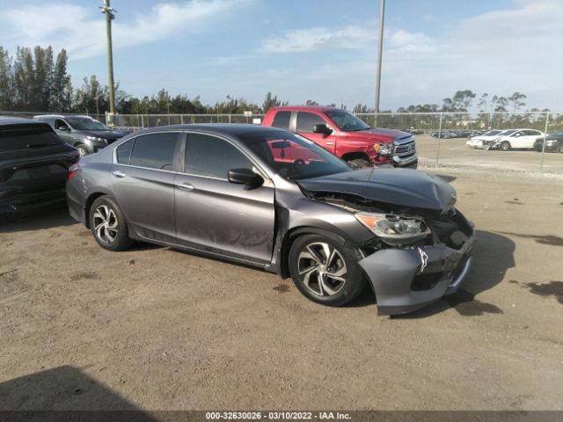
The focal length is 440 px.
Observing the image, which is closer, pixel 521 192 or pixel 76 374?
pixel 76 374

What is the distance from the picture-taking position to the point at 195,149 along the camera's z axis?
16.0 feet

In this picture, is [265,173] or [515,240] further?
[515,240]

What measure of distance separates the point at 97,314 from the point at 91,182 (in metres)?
2.32

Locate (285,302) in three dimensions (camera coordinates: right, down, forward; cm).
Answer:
(4, 86, 409)

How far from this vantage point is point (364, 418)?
2562 millimetres

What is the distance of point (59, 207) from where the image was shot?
7352 mm

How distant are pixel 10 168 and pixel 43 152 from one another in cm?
67

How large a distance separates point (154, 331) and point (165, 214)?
1675mm

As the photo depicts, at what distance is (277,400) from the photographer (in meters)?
2.72

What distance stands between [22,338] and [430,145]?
1684 centimetres

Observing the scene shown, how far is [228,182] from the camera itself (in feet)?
14.8

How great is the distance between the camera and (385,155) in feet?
30.3

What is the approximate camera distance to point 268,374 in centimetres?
299

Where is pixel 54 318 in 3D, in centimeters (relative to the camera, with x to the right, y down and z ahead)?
(-199, 94, 384)

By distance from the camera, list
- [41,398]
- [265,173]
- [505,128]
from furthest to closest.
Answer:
[505,128], [265,173], [41,398]

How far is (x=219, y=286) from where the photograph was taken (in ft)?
14.7

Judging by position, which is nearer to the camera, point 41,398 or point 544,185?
point 41,398

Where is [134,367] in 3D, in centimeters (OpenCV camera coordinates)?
(-104, 110, 309)

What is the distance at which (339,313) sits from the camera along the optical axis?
151 inches

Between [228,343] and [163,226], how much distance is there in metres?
2.05

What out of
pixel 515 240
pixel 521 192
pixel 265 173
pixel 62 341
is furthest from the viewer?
pixel 521 192

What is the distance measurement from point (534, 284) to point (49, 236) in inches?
246
